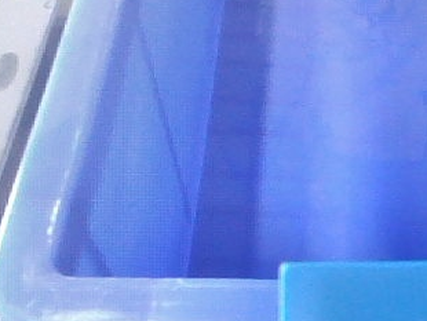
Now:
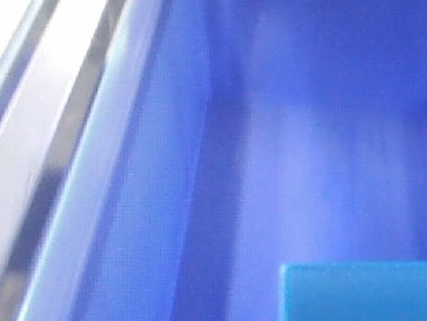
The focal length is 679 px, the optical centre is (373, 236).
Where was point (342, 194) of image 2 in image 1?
[384, 7]
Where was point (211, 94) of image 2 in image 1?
out of view
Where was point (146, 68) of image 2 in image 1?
out of view
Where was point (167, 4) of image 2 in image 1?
out of view
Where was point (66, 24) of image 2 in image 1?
out of view
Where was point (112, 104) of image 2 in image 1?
out of view
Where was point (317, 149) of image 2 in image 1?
out of view
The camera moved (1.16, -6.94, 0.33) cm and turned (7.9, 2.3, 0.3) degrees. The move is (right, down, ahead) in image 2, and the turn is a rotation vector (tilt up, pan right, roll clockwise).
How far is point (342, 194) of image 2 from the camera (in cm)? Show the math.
In image 1: (384, 7)
Lens distortion: small
Without the rotation = (384, 7) rotated by (-7.9, -2.3, -0.3) degrees = (356, 107)
Shift in y = 107 − 194 = -87 px
Pixels from centre = 107 − 236 = -129 px
Depth = (focal length × move down − pixels from centre × move ahead) / shift = (679 × (-6.94) − (-129) × 0.33) / (-87) = (-4712.26 − (-42.57)) / (-87) = -4669.69 / (-87) = 53.7 cm
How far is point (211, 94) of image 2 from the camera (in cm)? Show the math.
In image 1: out of view, so can't triangulate
Depth ≈ 58.7 cm
